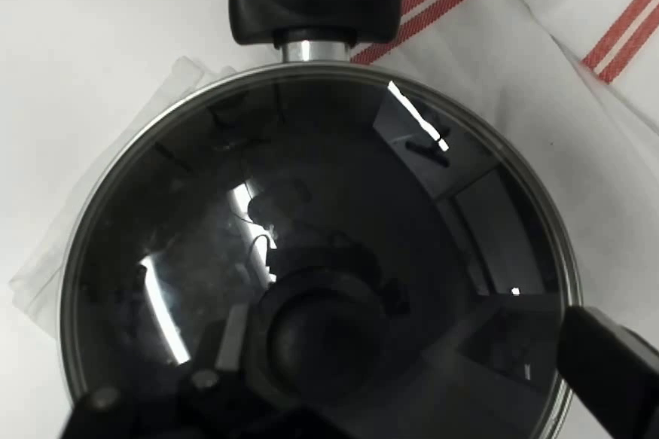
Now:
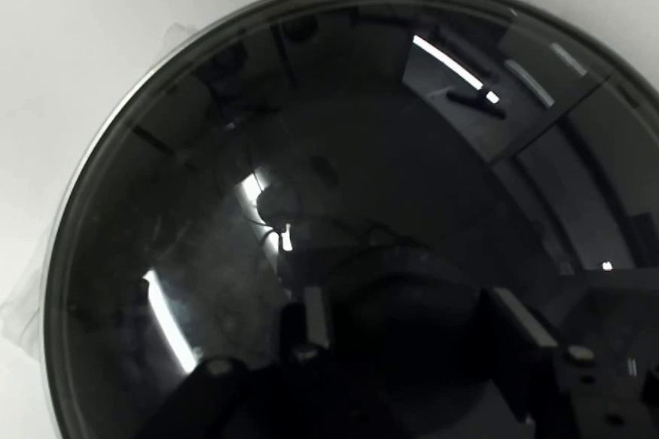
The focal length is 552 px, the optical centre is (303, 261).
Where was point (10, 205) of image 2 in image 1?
[28, 195]
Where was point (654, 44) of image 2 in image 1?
[574, 120]
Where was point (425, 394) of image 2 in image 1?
[342, 386]
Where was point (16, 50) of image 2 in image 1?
[45, 62]
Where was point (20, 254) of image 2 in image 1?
[33, 237]
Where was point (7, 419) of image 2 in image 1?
[10, 373]
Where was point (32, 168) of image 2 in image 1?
[50, 165]
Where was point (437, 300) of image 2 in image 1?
[358, 322]
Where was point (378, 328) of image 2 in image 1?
[314, 337]
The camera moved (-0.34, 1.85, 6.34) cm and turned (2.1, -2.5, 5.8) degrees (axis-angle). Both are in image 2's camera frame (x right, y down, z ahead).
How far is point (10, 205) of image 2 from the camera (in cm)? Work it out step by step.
Same point in image 1: (28, 195)
Lens distortion: small
Without the rotation = (28, 195) rotated by (-2.1, 2.5, -5.8) degrees = (54, 243)
Parallax in x = 54 - 10 = 44 px
Pixels from centre = 54 - 303 = -249 px
Depth = (focal length * move right - pixels from centre * move ahead) / parallax = (552 * (-0.34) - (-249) * 6.34) / 44 = (-187.68 - (-1578.66)) / 44 = 1390.98 / 44 = 31.6 cm
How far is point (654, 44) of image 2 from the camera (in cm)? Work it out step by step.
Same point in image 1: (574, 120)
Lens distortion: small
Without the rotation = (574, 120) rotated by (-2.1, 2.5, -5.8) degrees = (587, 110)
Parallax in x = 587 - 654 = -67 px
Pixels from centre = 587 - 303 = 284 px
Depth = (focal length * move right - pixels from centre * move ahead) / parallax = (552 * (-0.34) - 284 * 6.34) / (-67) = (-187.68 - 1800.56) / (-67) = -1988.24 / (-67) = 29.7 cm
